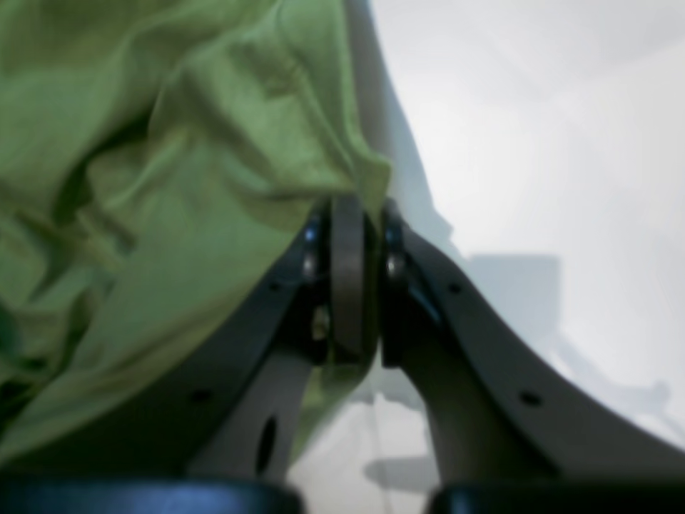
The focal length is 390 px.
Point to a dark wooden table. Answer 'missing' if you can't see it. missing
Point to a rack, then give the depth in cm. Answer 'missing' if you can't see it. missing
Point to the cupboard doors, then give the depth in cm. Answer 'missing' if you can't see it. missing
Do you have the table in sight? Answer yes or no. yes
